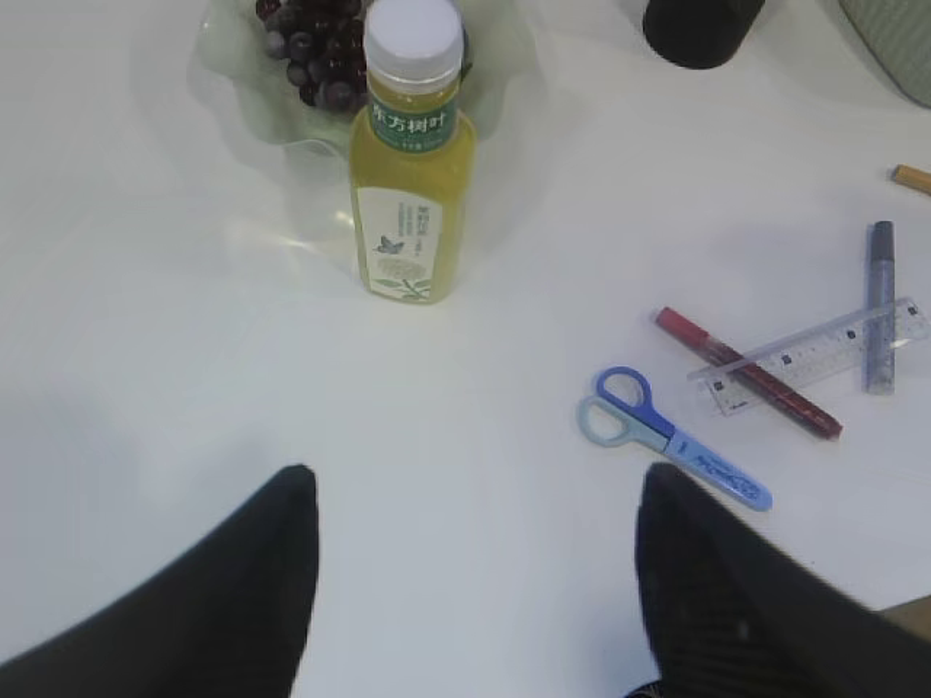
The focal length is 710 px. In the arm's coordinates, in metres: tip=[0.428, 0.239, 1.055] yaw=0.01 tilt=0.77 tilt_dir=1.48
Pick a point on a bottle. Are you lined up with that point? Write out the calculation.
Bottle: pixel (412, 146)
Going straight down, the gripper lands at: (419, 589)
Offset right in the image ≈ -0.015 m
Offset up in the image ≈ 0.183 m
Image right, in the arm's axes = (cos(yaw), sin(yaw)) = (cos(0.01), sin(0.01)) = (1.000, 0.010)
Image up, in the arm's axes = (-sin(yaw), cos(yaw)) = (-0.010, 1.000)
Move = offset right * image right + offset up * image up = -0.015 * (1.000, 0.010) + 0.183 * (-0.010, 1.000) = (-0.017, 0.183) m
New position = tip + move = (0.428, 0.239) + (-0.017, 0.183) = (0.411, 0.422) m
Distance to move = sqrt((-0.017)^2 + 0.183^2) = 0.184 m
Lined up (within 0.02 m)? 0.184 >= 0.02, so no
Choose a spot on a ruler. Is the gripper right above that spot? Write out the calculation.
Ruler: pixel (825, 349)
Going straight down, the gripper lands at: (419, 589)
Offset right in the image ≈ 0.254 m
Offset up in the image ≈ 0.148 m
Image right, in the arm's axes = (cos(yaw), sin(yaw)) = (cos(0.01), sin(0.01)) = (1.000, 0.010)
Image up, in the arm's axes = (-sin(yaw), cos(yaw)) = (-0.010, 1.000)
Move = offset right * image right + offset up * image up = 0.254 * (1.000, 0.010) + 0.148 * (-0.010, 1.000) = (0.253, 0.151) m
New position = tip + move = (0.428, 0.239) + (0.253, 0.151) = (0.681, 0.390) m
Distance to move = sqrt(0.253^2 + 0.151^2) = 0.295 m
Lined up (within 0.02 m)? 0.295 >= 0.02, so no
